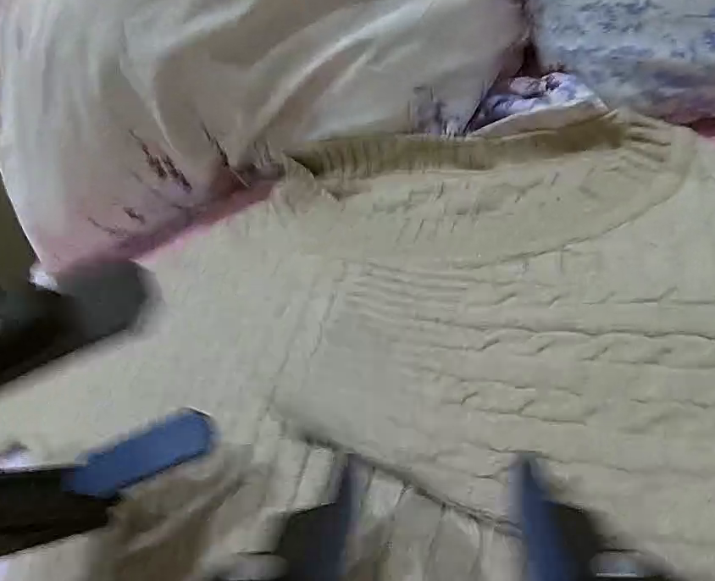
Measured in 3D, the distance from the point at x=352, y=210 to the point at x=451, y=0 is 120mm.
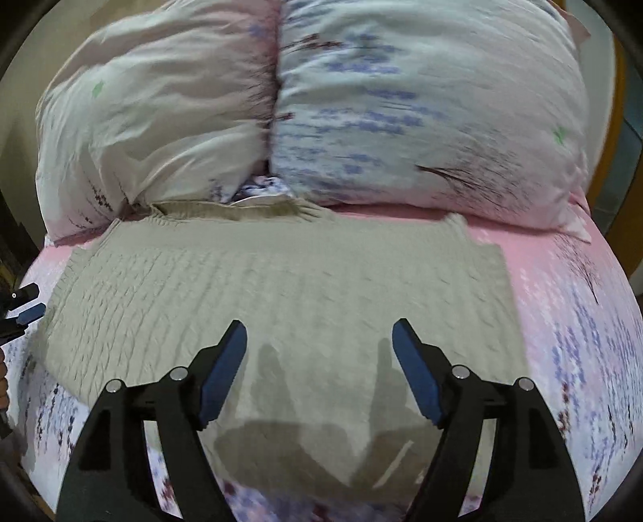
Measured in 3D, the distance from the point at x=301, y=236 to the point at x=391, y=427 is 171mm.
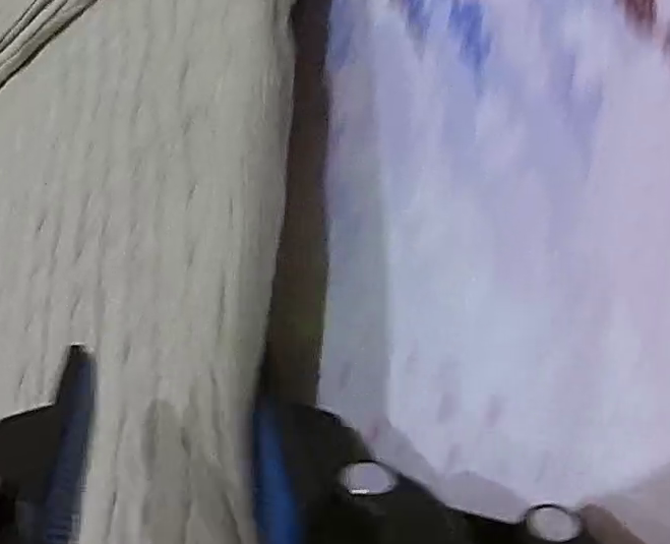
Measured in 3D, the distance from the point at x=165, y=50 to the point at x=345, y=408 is 126mm.
